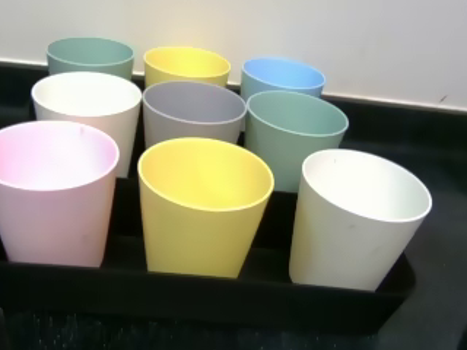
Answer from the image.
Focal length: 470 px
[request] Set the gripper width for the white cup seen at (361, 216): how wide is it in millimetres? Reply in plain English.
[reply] Close to 69 millimeters.
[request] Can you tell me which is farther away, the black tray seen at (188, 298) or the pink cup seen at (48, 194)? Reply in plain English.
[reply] The black tray.
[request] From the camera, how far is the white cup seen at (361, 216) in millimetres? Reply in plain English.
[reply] Its depth is about 255 millimeters.
